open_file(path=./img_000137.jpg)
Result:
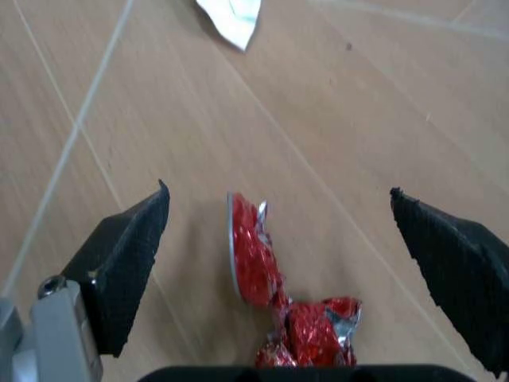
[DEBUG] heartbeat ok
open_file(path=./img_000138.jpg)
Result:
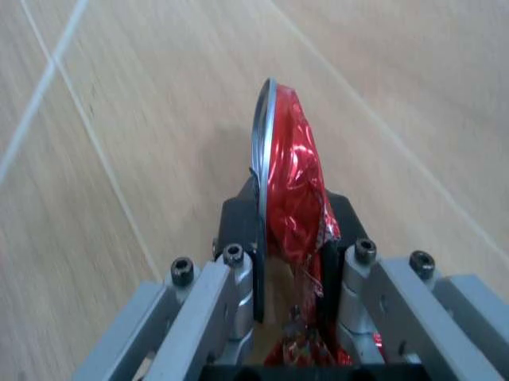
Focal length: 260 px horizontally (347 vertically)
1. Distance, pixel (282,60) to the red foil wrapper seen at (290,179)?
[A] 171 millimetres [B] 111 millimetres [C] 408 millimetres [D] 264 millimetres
[B] 111 millimetres
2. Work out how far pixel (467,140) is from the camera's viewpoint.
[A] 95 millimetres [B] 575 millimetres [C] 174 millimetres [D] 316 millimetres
[C] 174 millimetres
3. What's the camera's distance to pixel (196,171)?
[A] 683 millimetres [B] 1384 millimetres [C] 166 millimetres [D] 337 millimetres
[C] 166 millimetres
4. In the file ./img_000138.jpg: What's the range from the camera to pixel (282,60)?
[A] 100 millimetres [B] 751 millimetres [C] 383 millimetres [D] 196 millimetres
[D] 196 millimetres
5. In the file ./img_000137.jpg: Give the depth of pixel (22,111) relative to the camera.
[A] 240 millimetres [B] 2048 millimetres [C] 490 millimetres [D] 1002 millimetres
[A] 240 millimetres
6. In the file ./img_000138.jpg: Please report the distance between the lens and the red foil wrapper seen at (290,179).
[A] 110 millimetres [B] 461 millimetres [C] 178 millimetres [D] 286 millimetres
[A] 110 millimetres
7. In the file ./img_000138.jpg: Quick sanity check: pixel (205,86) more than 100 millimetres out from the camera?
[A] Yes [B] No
[A] Yes
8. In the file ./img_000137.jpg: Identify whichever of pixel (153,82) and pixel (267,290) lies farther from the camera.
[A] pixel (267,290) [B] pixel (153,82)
[B] pixel (153,82)
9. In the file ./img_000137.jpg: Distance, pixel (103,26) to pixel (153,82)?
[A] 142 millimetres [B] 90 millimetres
[B] 90 millimetres
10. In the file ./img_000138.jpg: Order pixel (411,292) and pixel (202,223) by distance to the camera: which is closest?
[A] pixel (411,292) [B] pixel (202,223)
[A] pixel (411,292)
